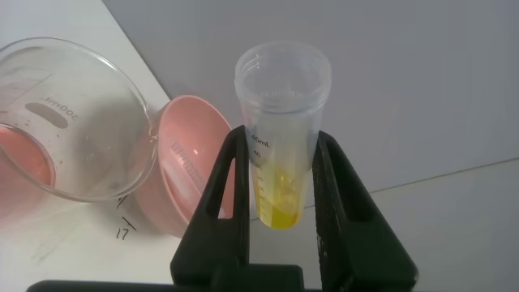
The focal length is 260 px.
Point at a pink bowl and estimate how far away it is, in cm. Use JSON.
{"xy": [193, 126], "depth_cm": 29.8}
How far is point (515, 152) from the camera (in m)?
0.335
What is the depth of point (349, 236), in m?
0.073
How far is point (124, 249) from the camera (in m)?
0.232
